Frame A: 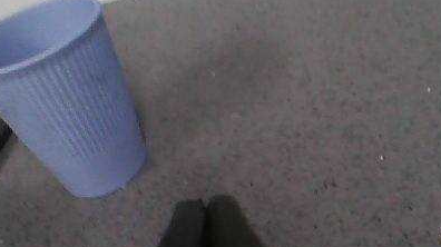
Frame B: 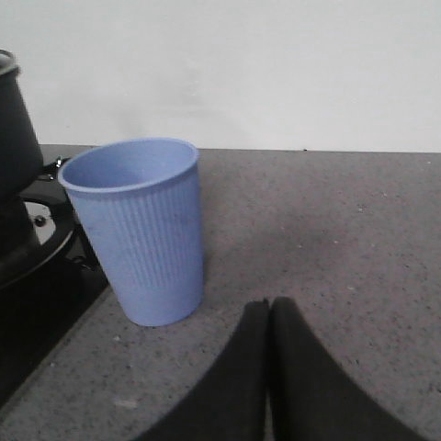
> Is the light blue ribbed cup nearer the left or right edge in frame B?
Left.
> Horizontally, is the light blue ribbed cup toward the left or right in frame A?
Left.
